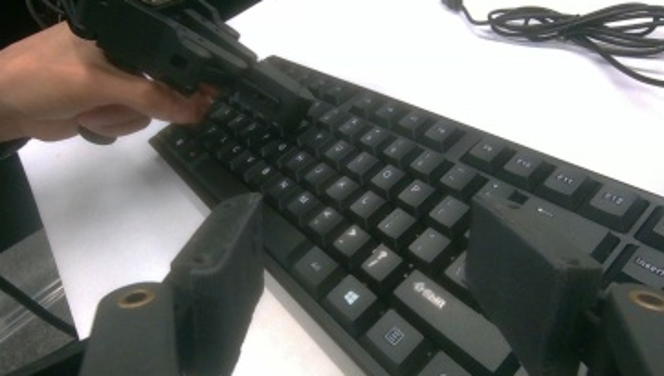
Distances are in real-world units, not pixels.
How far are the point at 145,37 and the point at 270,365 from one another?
0.169m

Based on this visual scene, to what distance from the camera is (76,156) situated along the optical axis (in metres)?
0.352

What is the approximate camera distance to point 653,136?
0.661 feet

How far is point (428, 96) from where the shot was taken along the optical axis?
0.279 meters

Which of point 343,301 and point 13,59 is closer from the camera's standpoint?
point 343,301

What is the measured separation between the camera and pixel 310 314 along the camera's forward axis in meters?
0.167

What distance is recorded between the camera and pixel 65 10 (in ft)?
0.654

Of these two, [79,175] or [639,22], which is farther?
[79,175]

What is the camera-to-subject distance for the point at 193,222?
0.249 meters

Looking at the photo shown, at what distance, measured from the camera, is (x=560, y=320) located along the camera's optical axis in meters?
0.068

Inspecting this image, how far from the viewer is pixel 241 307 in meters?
0.079

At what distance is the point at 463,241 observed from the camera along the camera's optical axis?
0.166 meters

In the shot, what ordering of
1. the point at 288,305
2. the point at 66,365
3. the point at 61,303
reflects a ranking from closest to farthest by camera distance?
the point at 66,365, the point at 288,305, the point at 61,303

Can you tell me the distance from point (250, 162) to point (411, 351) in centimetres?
14.9

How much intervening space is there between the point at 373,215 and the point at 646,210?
108 mm

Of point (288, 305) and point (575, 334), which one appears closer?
point (575, 334)

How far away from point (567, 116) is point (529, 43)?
91 millimetres

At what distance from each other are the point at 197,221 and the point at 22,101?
124 millimetres

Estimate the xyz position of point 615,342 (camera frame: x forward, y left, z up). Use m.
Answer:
(0.060, -0.043, -0.023)

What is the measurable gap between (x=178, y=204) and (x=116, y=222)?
47 millimetres

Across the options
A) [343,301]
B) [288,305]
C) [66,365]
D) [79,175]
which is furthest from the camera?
[79,175]

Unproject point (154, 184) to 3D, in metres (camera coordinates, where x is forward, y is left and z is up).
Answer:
(0.291, 0.130, 0.003)

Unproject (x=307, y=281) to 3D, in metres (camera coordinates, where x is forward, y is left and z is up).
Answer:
(0.173, 0.011, -0.041)
